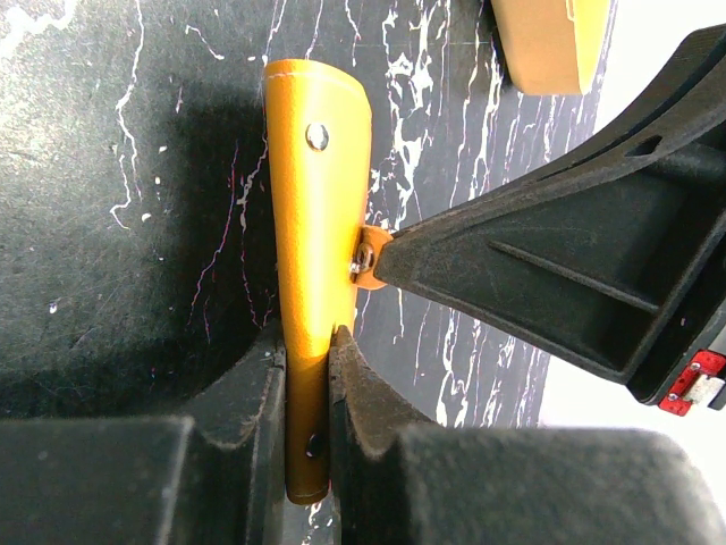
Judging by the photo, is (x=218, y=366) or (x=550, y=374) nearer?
(x=218, y=366)

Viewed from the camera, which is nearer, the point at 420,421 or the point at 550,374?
the point at 420,421

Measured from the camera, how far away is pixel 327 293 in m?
0.11

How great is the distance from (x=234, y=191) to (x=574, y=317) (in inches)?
4.31

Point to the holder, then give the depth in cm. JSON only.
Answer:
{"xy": [318, 204], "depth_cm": 10.9}

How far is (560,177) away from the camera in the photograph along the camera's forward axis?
0.477ft

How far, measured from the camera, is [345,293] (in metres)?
0.14

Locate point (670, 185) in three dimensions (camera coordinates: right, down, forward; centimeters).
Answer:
(8.4, -2.4, 14.2)

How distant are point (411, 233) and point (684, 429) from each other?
0.60 metres

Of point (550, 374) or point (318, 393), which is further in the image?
point (550, 374)

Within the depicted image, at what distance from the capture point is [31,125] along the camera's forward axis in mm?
88

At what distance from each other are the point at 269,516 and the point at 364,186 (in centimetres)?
9.7

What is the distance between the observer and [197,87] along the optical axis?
120 mm

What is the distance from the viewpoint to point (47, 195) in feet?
0.30

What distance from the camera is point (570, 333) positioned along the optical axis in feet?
0.52

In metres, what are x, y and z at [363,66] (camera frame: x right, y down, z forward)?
(0.000, -0.076, 0.182)

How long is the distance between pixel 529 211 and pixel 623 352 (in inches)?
1.94

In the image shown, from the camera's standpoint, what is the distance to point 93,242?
102 mm
